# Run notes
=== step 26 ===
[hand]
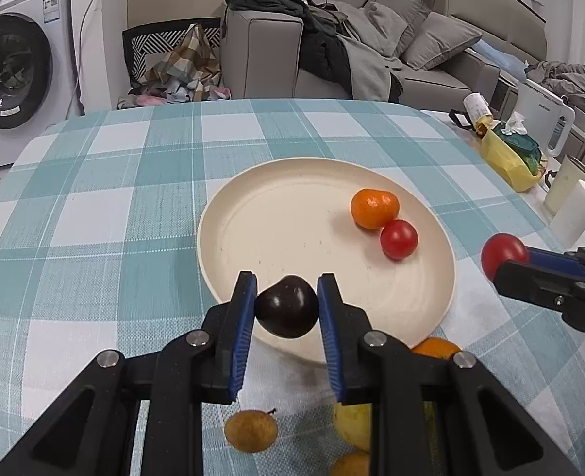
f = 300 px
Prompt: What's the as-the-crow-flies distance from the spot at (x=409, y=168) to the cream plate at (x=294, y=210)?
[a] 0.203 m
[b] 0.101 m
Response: a

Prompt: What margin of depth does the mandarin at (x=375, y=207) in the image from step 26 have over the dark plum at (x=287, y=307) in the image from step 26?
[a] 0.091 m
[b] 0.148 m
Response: b

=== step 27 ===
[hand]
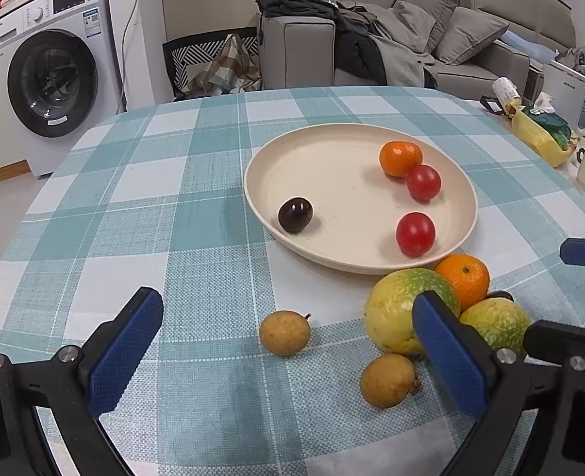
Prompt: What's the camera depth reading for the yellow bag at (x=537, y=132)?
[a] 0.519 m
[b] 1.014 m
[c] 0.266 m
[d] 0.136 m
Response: a

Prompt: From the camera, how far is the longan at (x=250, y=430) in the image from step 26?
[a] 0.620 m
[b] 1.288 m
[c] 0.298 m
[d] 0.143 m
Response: d

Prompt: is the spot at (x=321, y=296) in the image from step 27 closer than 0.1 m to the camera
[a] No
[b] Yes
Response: a

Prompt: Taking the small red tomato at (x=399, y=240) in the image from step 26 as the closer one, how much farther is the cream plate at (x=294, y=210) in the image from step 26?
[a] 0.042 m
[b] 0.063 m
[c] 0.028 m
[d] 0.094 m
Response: a

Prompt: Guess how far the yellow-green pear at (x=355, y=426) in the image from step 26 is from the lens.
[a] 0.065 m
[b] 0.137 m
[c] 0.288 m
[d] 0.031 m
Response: b

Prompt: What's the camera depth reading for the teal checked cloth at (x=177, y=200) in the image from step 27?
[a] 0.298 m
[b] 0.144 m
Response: a

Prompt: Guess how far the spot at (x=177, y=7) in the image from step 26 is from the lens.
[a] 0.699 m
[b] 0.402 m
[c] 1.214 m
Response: c

